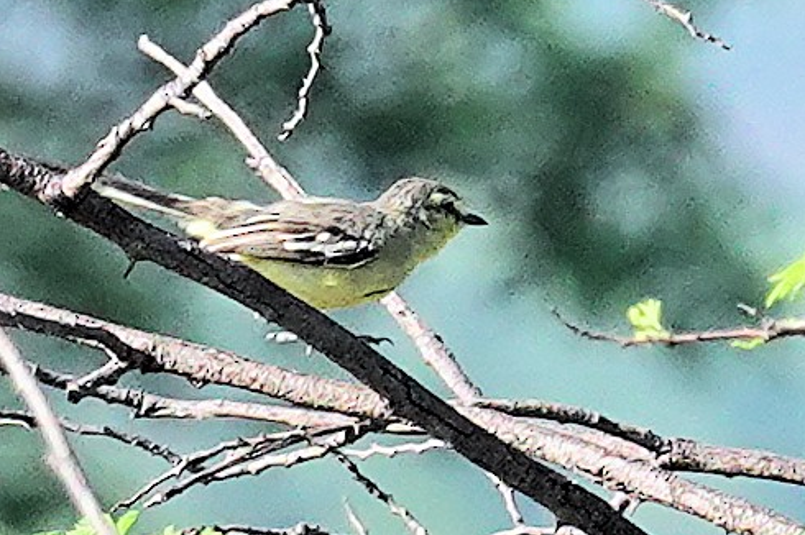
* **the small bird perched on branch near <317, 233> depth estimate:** 34.9 in
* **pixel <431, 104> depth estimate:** 43.2 in
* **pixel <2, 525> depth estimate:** 42.6 in
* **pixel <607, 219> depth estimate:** 42.9 in
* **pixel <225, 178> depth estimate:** 42.4 in
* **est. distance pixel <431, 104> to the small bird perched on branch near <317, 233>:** 8.8 in
